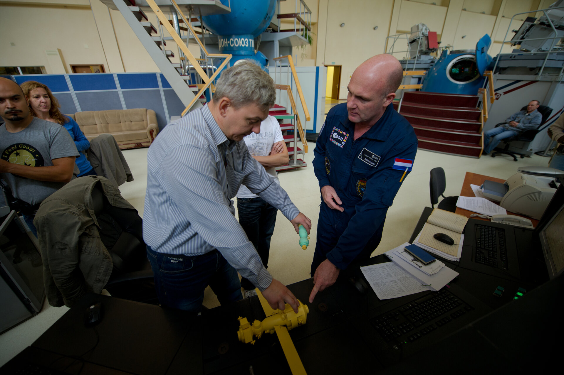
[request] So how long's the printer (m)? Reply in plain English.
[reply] The true length of the printer, not its pixel size, is 0.475 meters.
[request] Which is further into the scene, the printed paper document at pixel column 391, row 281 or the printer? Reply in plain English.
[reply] Between the printed paper document at pixel column 391, row 281 and the printer, the object deeper in the scene is the printer.
